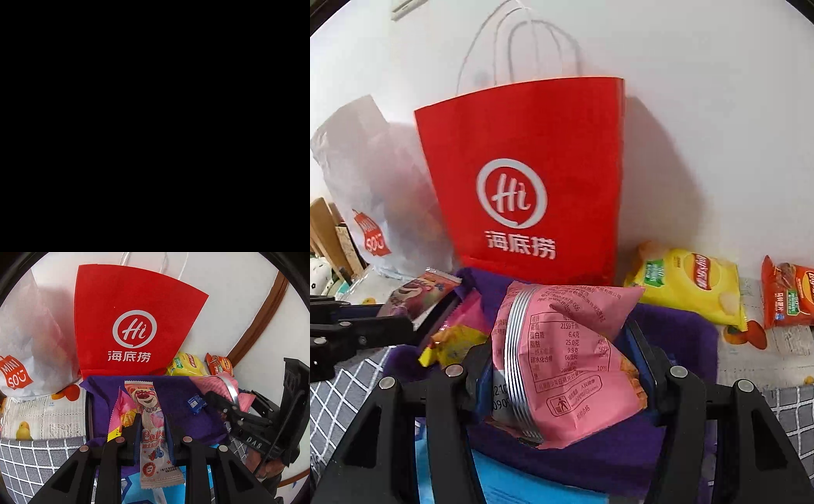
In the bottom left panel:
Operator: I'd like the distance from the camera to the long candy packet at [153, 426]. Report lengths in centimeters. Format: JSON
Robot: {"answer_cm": 10.0}
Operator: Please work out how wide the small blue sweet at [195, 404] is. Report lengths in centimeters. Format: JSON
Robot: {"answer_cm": 4.4}
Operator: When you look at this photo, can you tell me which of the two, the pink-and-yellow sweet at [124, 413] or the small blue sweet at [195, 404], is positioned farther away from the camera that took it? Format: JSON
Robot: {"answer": "small blue sweet"}
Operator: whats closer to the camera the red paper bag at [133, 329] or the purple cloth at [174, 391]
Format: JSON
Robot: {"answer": "red paper bag"}
